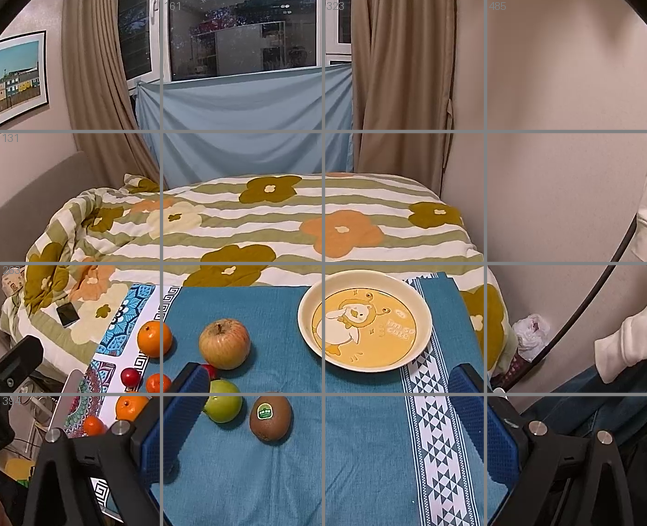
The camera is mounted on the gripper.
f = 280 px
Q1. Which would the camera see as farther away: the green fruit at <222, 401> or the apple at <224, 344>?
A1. The apple.

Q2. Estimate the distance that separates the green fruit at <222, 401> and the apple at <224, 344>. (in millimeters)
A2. 76mm.

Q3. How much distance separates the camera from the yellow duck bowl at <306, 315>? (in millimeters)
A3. 428mm.

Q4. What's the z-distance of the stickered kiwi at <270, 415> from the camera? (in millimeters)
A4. 285mm.

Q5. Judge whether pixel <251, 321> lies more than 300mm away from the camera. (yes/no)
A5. Yes.

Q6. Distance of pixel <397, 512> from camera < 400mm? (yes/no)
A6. Yes.

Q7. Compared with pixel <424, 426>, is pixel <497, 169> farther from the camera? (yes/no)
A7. Yes.

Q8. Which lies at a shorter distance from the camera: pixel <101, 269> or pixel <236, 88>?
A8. Pixel <101, 269>.

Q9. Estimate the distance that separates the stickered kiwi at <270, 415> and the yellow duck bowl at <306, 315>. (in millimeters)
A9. 174mm.

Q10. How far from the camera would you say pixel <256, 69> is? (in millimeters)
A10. 1300mm.

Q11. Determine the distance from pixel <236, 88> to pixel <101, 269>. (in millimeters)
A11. 1168mm.

